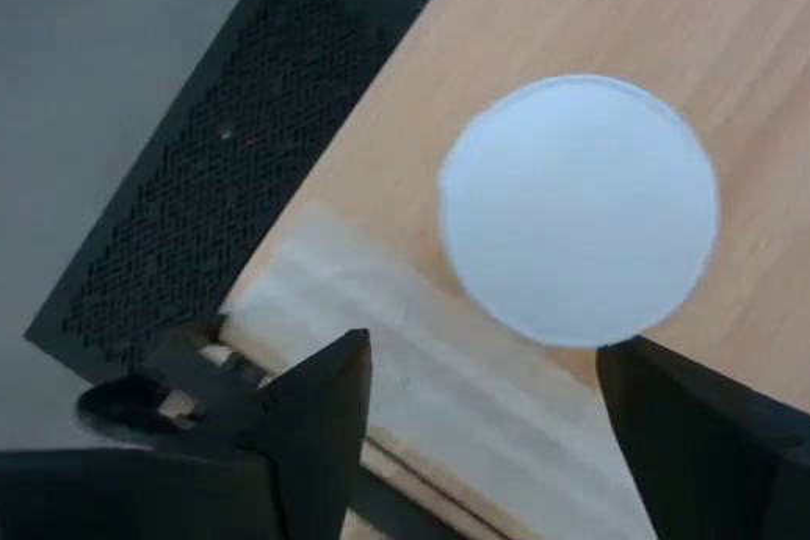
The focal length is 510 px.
move needed by the fingertips to reach the white cap at 577,210, gripper frame
I need it in cm. Use signs: + is left and down and forward.
-1.2, -3.6, -1.9

